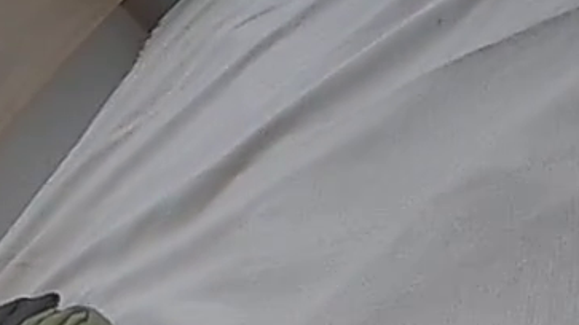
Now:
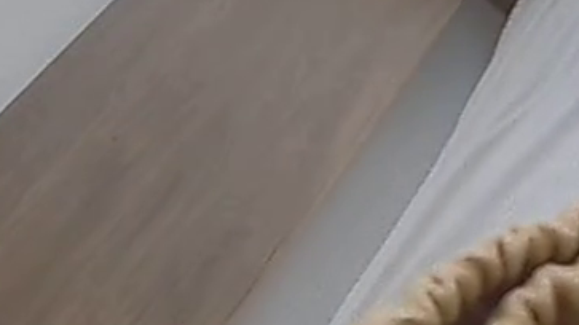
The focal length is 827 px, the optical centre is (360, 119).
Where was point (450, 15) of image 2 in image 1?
[93, 29]
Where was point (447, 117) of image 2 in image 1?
[79, 126]
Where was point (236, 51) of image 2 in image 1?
out of view
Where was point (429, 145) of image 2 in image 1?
[59, 152]
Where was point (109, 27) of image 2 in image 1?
out of view
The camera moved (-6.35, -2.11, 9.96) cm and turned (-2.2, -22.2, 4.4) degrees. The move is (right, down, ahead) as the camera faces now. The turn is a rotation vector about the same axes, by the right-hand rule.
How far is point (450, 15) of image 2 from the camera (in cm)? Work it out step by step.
In image 1: (93, 29)
Lens distortion: too large to triangulate
Depth by eye ≈ 130.0 cm
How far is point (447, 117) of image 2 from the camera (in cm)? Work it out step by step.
In image 1: (79, 126)
Lens distortion: too large to triangulate
Depth by eye ≈ 125.0 cm
